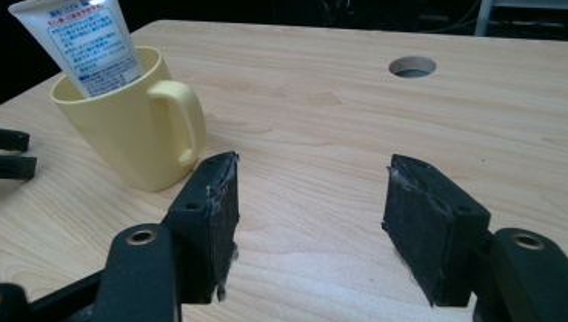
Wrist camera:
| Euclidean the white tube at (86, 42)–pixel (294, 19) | 144.1 centimetres. |
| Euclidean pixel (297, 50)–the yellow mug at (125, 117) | 28.2 centimetres. |
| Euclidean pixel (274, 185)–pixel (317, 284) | 9.4 centimetres. |
